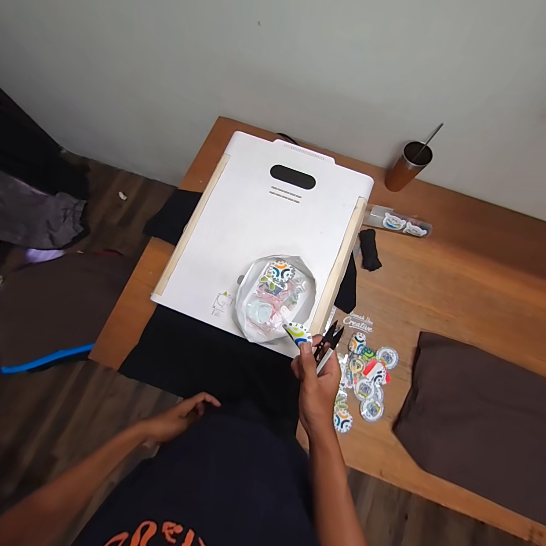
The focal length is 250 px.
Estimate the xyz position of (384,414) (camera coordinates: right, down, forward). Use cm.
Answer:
(30.8, 39.0, 69.9)

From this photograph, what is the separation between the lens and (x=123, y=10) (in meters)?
1.27

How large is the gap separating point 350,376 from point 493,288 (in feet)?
1.73

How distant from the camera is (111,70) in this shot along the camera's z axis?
54.24 inches

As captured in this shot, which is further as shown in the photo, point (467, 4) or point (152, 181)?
point (152, 181)

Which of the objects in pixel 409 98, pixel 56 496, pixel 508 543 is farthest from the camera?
pixel 508 543

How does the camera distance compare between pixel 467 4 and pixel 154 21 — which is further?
pixel 154 21

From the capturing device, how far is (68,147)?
5.724 ft

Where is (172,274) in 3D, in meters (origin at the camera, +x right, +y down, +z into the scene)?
(-0.238, 0.005, 0.601)

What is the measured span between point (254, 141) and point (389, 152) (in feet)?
1.66

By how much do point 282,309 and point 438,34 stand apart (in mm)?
853

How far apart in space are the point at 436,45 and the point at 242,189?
2.205 ft

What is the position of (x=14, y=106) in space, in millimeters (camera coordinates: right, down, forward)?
(-1508, -973, 1479)

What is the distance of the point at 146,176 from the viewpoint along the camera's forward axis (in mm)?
1744

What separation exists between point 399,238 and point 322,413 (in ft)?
2.09

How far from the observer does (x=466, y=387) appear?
71.2 centimetres

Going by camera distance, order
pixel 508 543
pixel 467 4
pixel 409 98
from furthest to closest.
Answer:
pixel 508 543 → pixel 409 98 → pixel 467 4

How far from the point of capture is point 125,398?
1.38 metres

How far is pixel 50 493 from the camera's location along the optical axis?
1.216 feet

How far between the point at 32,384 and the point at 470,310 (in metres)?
2.02

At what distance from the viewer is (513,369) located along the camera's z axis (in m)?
0.70

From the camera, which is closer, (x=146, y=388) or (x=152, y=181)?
(x=146, y=388)

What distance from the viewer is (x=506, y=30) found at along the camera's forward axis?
60.9 cm
